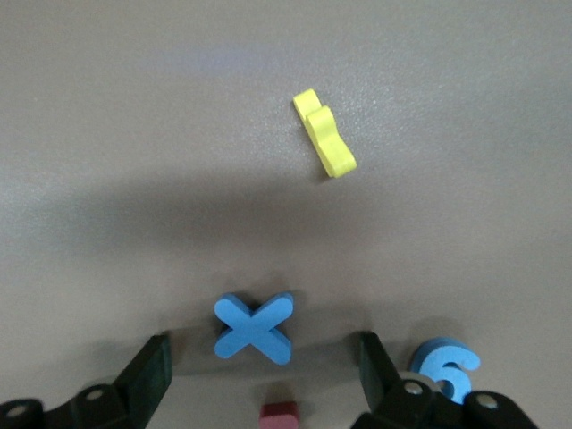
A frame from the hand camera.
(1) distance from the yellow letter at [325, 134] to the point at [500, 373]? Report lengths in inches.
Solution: 5
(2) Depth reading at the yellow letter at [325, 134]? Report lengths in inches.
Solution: 5
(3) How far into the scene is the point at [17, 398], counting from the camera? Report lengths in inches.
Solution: 6
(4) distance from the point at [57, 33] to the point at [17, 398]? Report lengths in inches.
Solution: 6
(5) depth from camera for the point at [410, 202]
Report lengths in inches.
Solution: 5
